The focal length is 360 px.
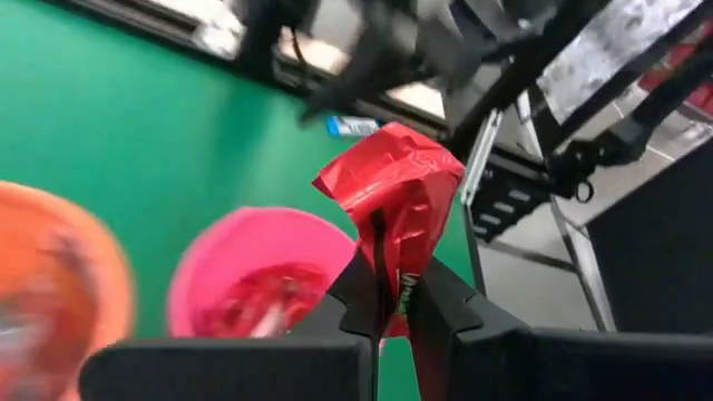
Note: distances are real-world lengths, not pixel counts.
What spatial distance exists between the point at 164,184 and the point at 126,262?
0.095 metres

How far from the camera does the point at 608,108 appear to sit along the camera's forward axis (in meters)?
2.329

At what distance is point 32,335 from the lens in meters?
0.206

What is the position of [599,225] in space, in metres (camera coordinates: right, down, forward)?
(1.457, 0.132, 2.162)

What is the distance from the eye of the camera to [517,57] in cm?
50.8

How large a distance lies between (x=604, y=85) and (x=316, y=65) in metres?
2.283

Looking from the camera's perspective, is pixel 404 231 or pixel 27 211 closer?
pixel 404 231

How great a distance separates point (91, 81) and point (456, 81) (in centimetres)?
43.6

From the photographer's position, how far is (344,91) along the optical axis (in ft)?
0.703

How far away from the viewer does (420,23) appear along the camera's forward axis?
0.189 m

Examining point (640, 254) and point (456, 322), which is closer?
point (456, 322)

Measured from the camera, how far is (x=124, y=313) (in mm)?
189

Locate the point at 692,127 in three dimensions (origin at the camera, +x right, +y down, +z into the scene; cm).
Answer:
(309.0, -70.5, 330.8)

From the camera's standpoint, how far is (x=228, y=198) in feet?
1.337

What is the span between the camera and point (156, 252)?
0.343 meters

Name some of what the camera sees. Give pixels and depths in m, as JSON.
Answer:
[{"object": "red candy", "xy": [390, 184], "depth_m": 0.076}, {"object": "pink bucket", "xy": [251, 279], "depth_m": 0.314}]

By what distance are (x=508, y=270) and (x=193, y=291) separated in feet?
6.074

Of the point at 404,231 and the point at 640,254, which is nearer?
the point at 404,231
